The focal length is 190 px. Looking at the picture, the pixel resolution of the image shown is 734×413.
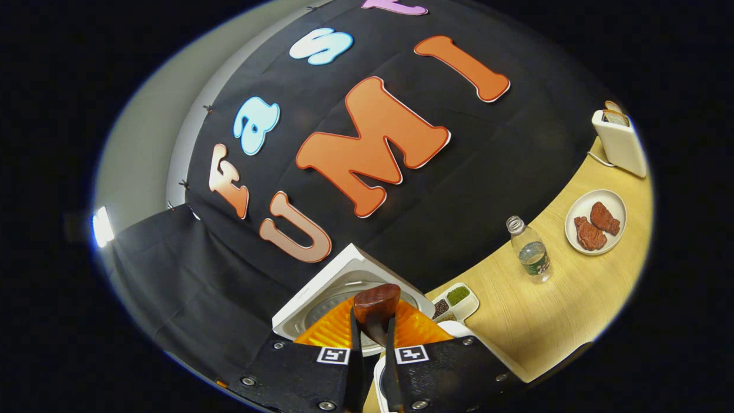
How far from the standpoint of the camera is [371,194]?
539mm

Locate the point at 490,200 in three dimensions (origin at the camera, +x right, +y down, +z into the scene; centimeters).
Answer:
(35.7, -2.4, 45.9)

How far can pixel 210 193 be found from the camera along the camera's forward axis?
28.27 inches

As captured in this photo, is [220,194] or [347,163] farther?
[220,194]

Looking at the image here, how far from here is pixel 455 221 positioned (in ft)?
1.685

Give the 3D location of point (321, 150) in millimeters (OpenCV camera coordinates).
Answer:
(-134, -185, 516)

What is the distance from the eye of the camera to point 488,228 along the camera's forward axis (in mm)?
493

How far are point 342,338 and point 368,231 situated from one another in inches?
20.18

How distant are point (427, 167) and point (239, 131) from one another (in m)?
0.698

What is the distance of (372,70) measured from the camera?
38.8 centimetres

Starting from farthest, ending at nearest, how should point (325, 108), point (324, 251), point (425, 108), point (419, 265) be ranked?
point (324, 251) > point (419, 265) > point (325, 108) > point (425, 108)

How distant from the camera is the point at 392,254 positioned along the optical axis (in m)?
0.611

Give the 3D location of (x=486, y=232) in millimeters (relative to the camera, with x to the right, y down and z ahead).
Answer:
(375, 89, 499)

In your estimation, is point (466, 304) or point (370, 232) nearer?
point (466, 304)

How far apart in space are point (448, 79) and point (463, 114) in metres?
0.123

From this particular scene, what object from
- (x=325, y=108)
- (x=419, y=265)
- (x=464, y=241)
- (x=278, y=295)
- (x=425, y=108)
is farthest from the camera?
(x=278, y=295)

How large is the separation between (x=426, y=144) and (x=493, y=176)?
21.4 cm

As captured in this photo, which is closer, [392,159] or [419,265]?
[392,159]

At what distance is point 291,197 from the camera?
23.79 inches

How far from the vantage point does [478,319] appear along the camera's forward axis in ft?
1.129

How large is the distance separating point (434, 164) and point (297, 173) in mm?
414

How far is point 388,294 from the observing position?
0.349ft

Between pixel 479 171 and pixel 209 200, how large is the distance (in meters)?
1.184
